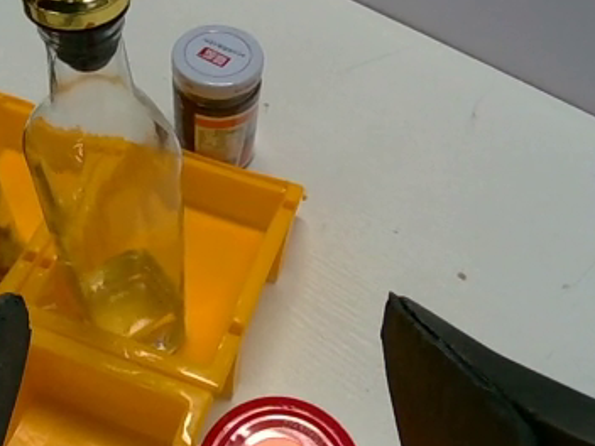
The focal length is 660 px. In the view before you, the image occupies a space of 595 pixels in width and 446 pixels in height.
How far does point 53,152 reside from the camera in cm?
25.1

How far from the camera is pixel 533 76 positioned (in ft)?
1.96

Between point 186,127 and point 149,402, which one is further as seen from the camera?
point 186,127

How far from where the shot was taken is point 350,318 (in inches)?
17.57

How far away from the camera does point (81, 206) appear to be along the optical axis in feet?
0.88

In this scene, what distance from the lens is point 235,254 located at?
460 millimetres

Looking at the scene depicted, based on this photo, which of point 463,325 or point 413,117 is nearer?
point 463,325

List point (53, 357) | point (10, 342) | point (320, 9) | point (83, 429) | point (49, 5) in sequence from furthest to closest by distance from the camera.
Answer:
point (320, 9) → point (83, 429) → point (53, 357) → point (49, 5) → point (10, 342)

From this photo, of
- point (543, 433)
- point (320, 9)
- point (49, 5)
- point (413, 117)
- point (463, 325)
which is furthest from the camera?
point (320, 9)

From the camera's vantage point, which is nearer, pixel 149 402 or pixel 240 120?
pixel 149 402

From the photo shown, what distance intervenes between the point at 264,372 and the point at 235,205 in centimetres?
12.0

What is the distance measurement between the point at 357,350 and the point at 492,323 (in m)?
0.10

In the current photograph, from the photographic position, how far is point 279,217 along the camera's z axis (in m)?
0.39

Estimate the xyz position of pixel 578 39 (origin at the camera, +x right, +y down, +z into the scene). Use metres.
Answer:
(0.225, -0.147, 0.557)

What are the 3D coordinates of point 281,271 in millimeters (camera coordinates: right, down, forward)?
(-12, 34, 461)

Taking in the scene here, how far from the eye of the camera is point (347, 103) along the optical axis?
56.3 centimetres

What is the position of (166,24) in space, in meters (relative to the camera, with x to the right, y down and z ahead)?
(-0.119, -0.180, 0.595)

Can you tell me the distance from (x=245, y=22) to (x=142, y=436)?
394 millimetres

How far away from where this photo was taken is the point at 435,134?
0.56 metres

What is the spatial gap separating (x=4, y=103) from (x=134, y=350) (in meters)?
0.24

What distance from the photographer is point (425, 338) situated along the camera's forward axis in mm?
121

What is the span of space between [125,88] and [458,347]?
0.572 feet

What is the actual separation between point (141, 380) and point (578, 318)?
308 mm
